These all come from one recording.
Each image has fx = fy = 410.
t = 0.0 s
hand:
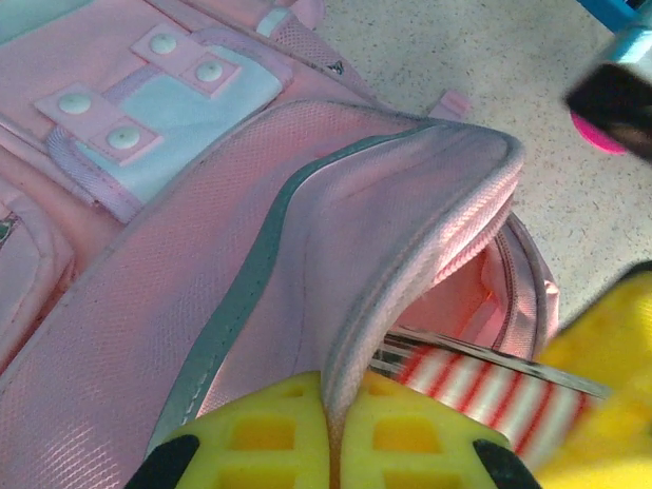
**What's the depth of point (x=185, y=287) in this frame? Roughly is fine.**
Approx. 16 centimetres.

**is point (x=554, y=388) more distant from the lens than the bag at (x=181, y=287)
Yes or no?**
No.

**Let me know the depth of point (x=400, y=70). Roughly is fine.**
Approx. 38 centimetres.

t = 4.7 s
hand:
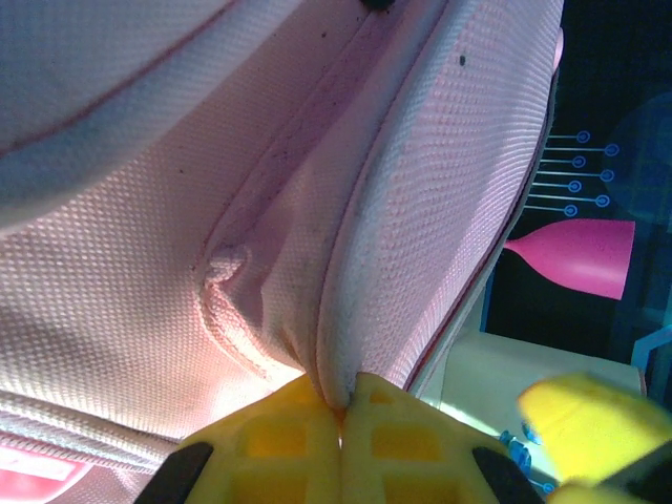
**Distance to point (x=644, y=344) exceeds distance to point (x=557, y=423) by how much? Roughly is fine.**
Approx. 40 centimetres.

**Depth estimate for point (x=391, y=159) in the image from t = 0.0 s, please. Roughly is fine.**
Approx. 12 centimetres.

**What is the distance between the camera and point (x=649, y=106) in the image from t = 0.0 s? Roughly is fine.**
Approx. 11 centimetres.

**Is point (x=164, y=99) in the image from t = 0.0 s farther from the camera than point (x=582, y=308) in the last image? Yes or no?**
No.

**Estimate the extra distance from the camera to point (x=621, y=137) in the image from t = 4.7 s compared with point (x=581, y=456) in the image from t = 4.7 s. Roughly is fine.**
Approx. 40 centimetres.

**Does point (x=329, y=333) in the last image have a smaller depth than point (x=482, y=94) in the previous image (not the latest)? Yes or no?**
Yes.

